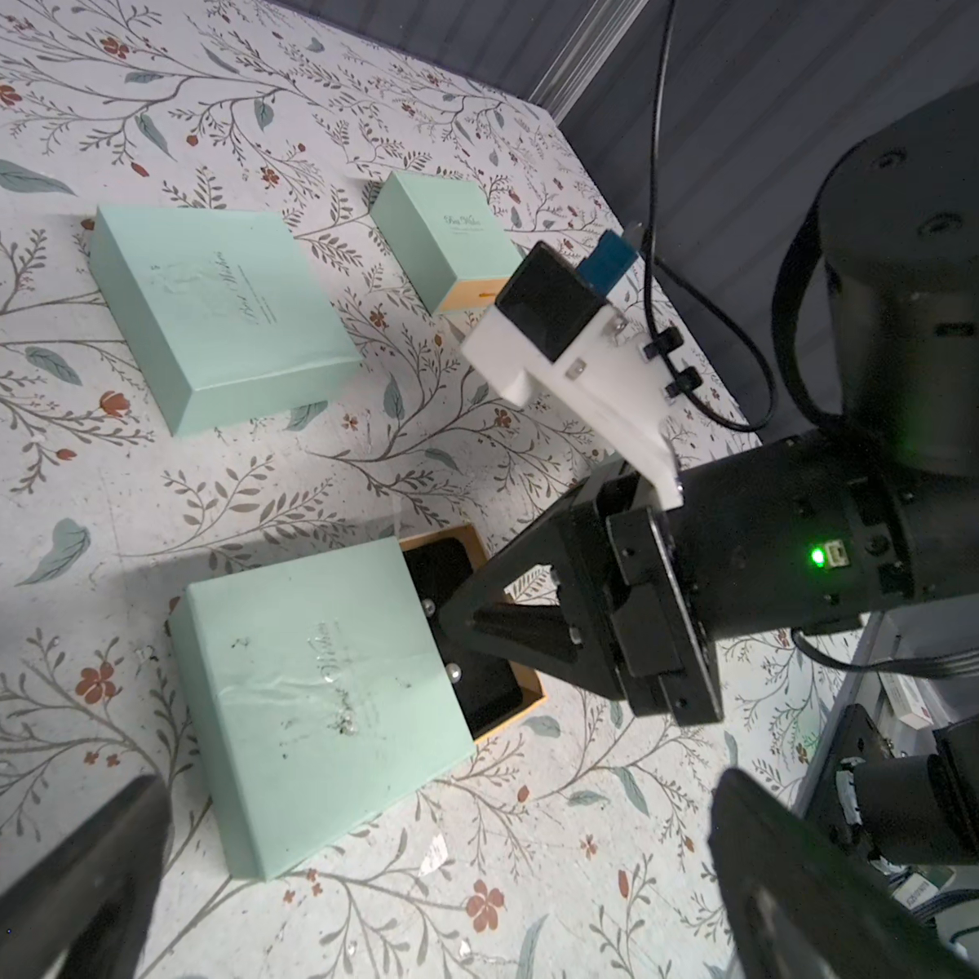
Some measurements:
Question: Teleop check — nudging the hand 18 cm forward, would it still be short of the mint-green cardboard jewelry box near column 330, row 722?
Answer: nope

Question: Is the robot's tool lined up with the mint-green cardboard jewelry box near column 330, row 722, allowing 4 cm of error?
Answer: nope

